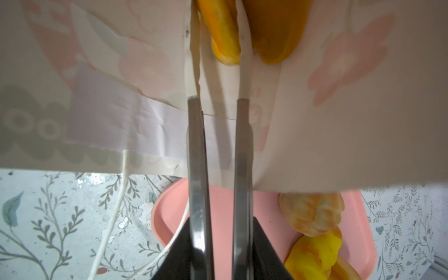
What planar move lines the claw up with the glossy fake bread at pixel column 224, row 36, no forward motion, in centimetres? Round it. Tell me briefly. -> 0 centimetres right and 10 centimetres up should do it.
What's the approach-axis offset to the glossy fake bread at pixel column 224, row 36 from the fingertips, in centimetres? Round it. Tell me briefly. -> Roughly 8 centimetres.
